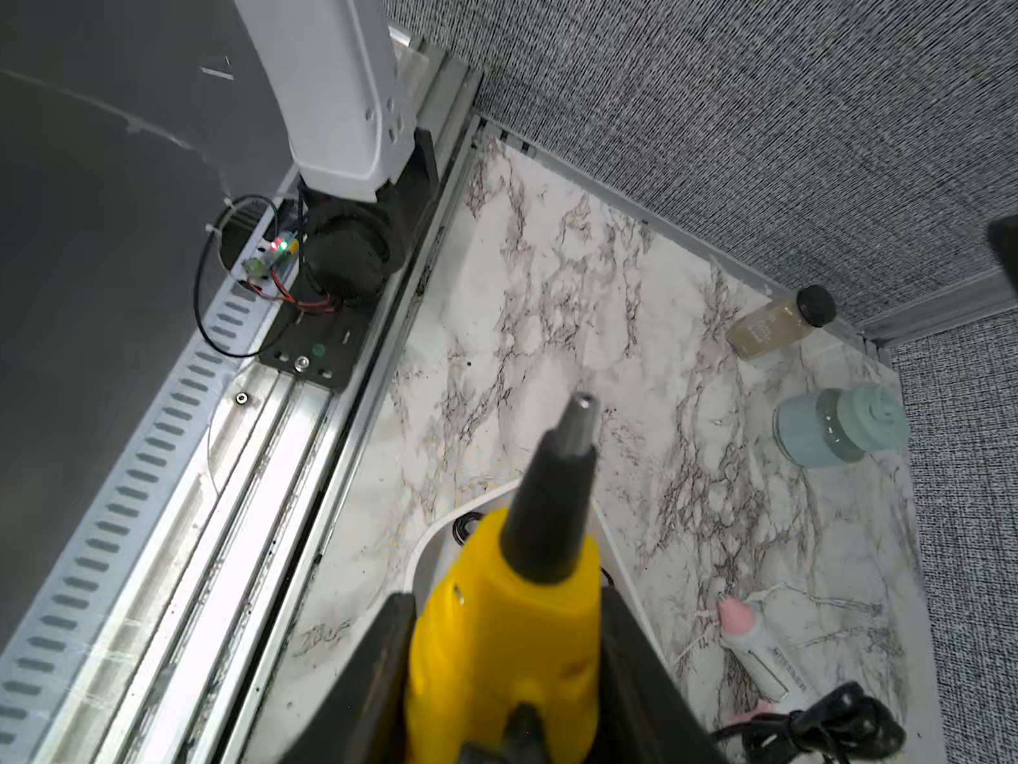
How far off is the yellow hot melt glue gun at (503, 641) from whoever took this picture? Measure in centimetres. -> 6.8
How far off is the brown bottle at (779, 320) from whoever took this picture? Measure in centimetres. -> 49.3
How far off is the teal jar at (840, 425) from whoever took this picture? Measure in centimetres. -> 45.8
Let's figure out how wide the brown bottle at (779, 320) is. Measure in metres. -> 0.051
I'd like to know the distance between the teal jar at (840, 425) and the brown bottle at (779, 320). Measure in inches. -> 4.8
